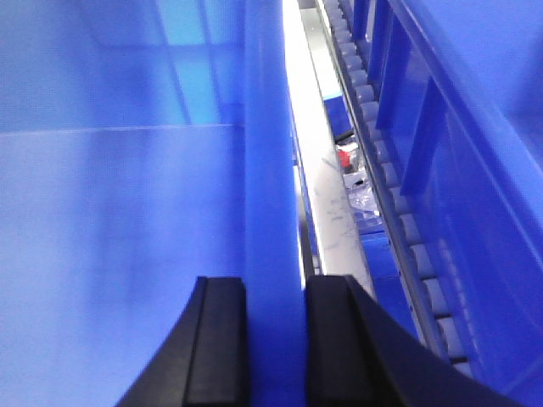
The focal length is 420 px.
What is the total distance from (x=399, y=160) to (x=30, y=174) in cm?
32.3

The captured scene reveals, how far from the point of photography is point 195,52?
0.271 m

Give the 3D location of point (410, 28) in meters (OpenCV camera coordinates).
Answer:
(0.100, -0.116, 0.299)

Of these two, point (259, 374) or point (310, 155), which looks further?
point (310, 155)

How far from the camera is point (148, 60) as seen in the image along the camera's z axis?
27.5cm

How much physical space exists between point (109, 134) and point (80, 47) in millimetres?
79

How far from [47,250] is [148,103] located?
124 millimetres

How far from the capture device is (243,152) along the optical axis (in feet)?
1.092

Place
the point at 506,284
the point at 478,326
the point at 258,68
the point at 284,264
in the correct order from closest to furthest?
the point at 284,264, the point at 258,68, the point at 506,284, the point at 478,326

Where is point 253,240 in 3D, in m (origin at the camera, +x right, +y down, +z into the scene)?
(-0.005, 0.015, 0.122)

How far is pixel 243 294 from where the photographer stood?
0.327ft

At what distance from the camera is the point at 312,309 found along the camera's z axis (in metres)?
0.093

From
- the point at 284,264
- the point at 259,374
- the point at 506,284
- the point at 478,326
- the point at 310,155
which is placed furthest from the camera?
the point at 310,155

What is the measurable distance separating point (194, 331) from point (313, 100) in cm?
43.2

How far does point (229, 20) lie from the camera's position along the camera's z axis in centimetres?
25.6

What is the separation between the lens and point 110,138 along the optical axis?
0.325 meters

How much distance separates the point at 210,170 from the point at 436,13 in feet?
0.945

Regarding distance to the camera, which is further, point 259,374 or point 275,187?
point 275,187

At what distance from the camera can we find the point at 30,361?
9.91 inches

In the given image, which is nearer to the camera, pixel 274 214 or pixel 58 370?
pixel 274 214

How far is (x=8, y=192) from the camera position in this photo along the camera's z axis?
0.307m

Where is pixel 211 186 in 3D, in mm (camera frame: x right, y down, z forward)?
(-44, -3, 308)

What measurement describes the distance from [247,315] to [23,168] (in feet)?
0.937
